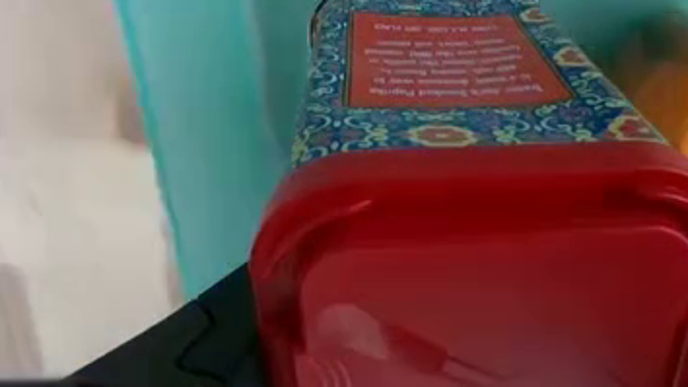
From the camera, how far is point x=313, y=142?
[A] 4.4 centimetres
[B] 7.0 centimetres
[B] 7.0 centimetres
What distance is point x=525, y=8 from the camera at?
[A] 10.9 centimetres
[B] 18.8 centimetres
[A] 10.9 centimetres
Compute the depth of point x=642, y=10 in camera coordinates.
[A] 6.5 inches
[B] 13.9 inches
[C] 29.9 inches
[A] 6.5 inches
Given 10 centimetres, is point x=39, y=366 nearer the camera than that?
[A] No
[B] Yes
[A] No
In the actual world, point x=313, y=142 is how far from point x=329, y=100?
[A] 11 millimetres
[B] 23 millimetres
[A] 11 millimetres
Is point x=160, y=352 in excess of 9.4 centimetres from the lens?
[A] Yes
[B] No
[B] No
